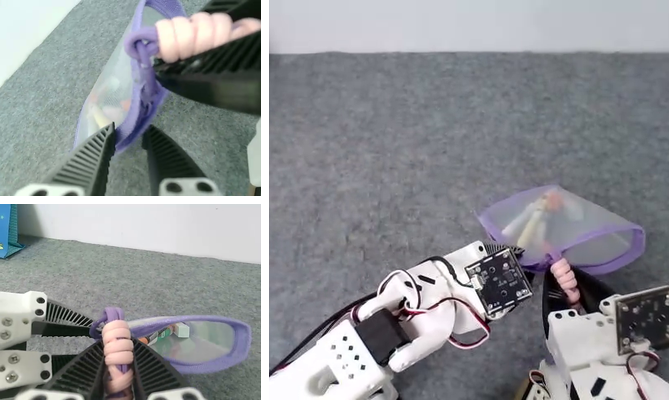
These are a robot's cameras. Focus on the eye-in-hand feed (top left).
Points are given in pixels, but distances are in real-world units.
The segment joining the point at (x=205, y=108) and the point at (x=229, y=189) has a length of 4.1 in.
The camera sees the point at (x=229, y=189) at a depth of 7.9 in.
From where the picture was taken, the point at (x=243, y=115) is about 9.6 in away.
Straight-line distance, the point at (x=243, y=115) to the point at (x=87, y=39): 14.2 in.
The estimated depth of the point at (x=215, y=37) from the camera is 2.5 in.
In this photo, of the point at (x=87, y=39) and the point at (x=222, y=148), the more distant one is the point at (x=87, y=39).
